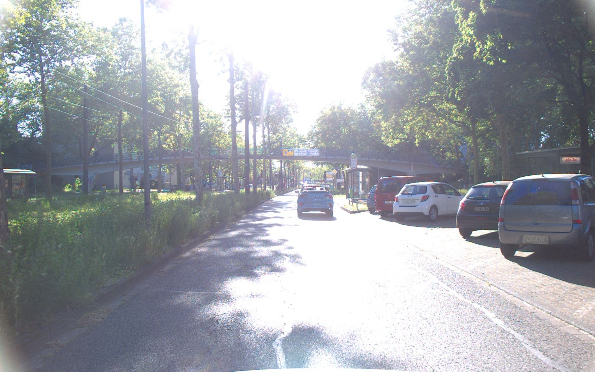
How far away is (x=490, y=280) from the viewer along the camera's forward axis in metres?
8.14

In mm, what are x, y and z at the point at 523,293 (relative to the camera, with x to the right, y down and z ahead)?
(3159, 1505, 7133)

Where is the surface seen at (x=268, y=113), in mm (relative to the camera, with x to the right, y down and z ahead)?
(-3592, -7056, 53647)

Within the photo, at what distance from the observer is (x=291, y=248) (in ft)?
39.8

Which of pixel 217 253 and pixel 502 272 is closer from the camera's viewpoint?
pixel 502 272

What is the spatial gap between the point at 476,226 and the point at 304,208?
11.1 meters

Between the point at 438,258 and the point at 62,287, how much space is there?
7.89 metres

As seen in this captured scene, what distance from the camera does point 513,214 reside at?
9964 mm

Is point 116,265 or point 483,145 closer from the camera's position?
point 116,265

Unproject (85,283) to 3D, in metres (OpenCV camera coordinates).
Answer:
(-2.66, 1.17, 6.13)

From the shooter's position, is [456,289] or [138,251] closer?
[456,289]

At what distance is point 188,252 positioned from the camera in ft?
36.3

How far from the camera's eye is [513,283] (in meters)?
7.86

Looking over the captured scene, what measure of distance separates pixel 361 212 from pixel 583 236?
58.9ft

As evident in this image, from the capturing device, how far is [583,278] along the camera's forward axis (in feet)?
25.9

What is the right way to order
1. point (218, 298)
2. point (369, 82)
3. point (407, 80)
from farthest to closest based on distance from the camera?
point (369, 82) > point (407, 80) > point (218, 298)

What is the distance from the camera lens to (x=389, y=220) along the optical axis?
20.8 m

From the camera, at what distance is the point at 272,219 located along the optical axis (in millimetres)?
22114

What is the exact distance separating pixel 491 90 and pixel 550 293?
49.3ft

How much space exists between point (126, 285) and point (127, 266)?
0.95 meters

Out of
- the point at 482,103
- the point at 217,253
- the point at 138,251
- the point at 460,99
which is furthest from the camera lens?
the point at 460,99

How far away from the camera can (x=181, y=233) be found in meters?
11.0

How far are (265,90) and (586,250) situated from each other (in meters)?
48.6
